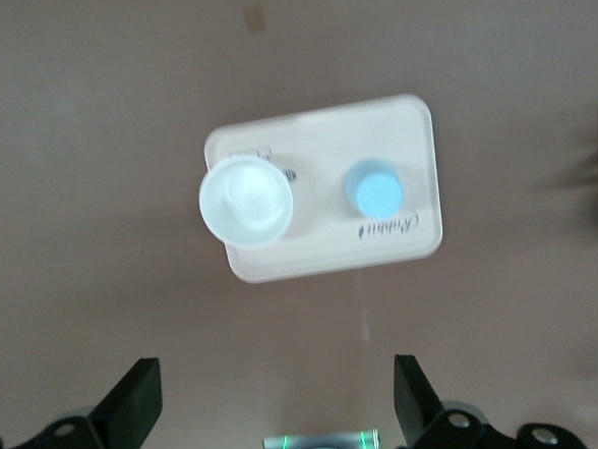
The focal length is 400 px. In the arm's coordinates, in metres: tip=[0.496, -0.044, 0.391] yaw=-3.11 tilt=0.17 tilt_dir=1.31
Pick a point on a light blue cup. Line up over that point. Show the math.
Light blue cup: pixel (372, 183)
Going straight down, the gripper lands at: (311, 187)
Gap right in the picture ≈ 0.074 m
Gap up in the picture ≈ 0.020 m
Picture right, in the arm's axes = (cos(yaw), sin(yaw)) = (cos(-3.11), sin(-3.11)) = (-1.000, -0.032)
Picture up, in the arm's axes = (-sin(yaw), cos(yaw)) = (0.032, -1.000)
Move = gap right * picture right + gap up * picture up = 0.074 * (-1.000, -0.032) + 0.020 * (0.032, -1.000) = (-0.073, -0.022) m
Target = tip + move = (0.496, -0.044) + (-0.073, -0.022) = (0.423, -0.066) m
Length of the move = sqrt((-0.073)^2 + (-0.022)^2) = 0.076 m
Already lined up (within 0.02 m)? 0.076 >= 0.02, so no
